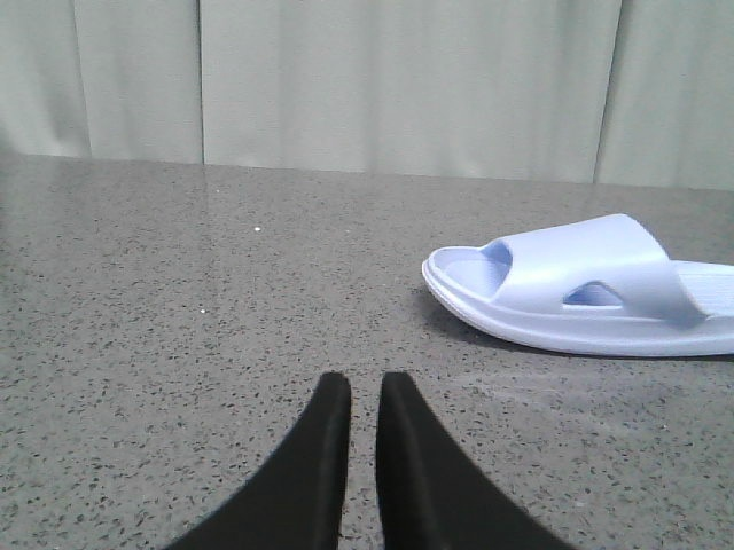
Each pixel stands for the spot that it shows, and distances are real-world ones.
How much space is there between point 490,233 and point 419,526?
42.6cm

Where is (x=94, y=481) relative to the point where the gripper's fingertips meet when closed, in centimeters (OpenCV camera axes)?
(-10.0, 5.1, 9.3)

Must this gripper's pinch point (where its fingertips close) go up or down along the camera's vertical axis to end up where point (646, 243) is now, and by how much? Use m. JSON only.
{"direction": "up", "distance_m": 0.038}

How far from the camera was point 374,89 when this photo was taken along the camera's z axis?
0.610 m

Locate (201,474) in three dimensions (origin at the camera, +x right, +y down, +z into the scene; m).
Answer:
(-0.063, 0.084, 0.215)

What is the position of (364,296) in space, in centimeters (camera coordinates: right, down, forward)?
(-0.2, 2.8, 35.8)

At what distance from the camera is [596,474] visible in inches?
8.91

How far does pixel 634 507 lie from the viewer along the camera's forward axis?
0.212 meters

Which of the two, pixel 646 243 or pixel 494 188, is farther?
pixel 494 188

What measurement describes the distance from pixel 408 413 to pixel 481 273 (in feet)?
0.856

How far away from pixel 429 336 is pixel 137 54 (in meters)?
0.450

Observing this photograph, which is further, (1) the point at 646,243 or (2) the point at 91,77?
(2) the point at 91,77

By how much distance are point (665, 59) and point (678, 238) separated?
0.225 m

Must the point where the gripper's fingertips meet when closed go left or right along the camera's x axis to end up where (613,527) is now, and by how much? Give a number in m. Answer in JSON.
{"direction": "right", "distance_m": 0.088}

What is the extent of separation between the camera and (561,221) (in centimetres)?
51.5

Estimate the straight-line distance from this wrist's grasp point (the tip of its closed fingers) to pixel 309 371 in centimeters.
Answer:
16.7

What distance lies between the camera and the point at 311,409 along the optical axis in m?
0.094

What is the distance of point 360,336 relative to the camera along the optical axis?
1.027 ft

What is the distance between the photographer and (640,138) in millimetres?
632

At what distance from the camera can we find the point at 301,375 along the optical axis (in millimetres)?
276

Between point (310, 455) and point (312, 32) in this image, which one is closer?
point (310, 455)

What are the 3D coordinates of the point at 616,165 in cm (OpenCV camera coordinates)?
(28.1, -9.8, 64.4)

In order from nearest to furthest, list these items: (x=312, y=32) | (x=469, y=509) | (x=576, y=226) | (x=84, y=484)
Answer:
(x=469, y=509) < (x=84, y=484) < (x=576, y=226) < (x=312, y=32)

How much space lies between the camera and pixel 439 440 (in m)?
0.086

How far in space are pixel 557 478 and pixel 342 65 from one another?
0.478 meters

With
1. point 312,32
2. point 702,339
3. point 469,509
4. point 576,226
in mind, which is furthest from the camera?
point 312,32

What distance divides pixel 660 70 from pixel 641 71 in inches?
0.75
